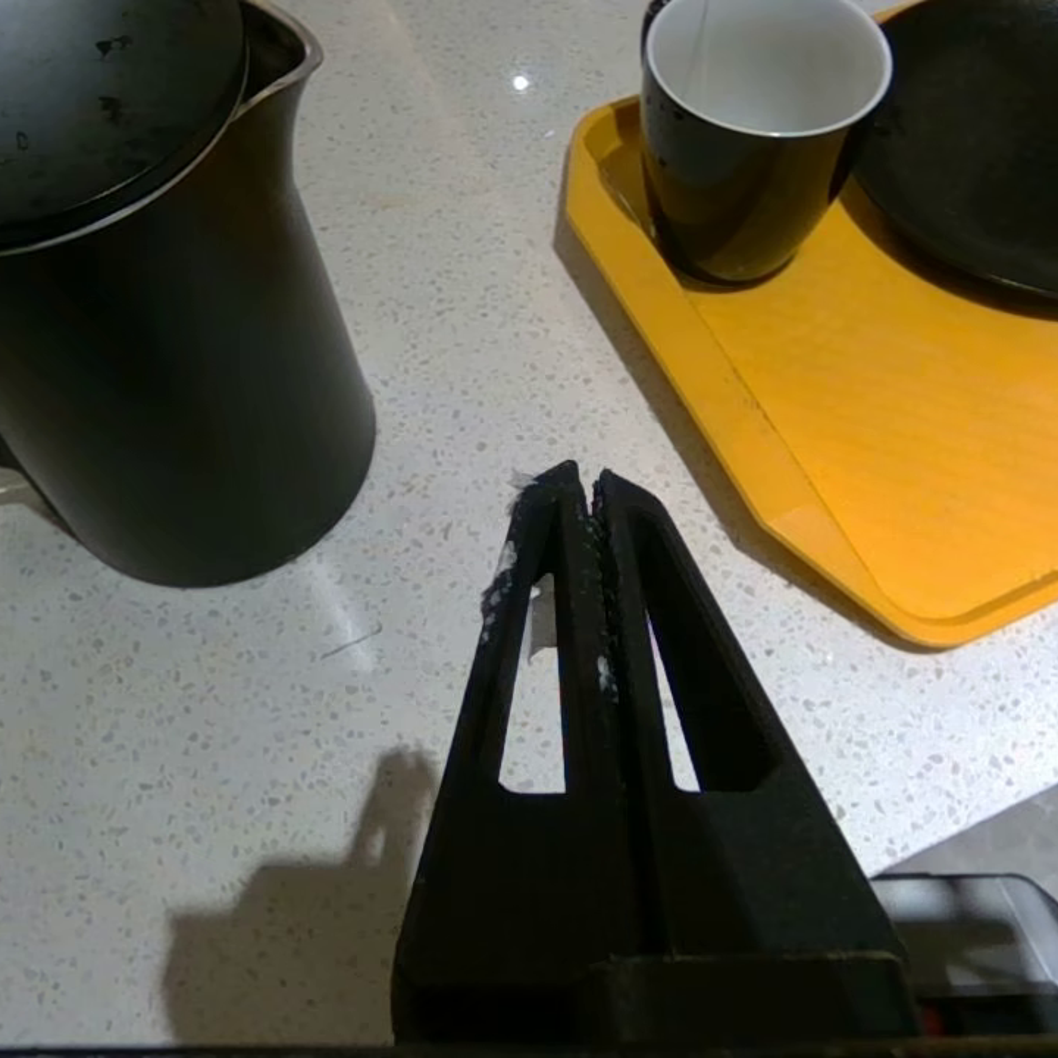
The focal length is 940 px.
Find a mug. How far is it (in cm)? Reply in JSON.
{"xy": [763, 68], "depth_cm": 39.2}
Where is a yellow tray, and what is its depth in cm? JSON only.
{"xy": [972, 450], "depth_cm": 38.7}
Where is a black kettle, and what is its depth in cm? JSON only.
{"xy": [24, 149], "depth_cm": 22.0}
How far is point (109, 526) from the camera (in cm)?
33.7
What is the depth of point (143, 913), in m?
0.32
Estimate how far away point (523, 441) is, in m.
0.40
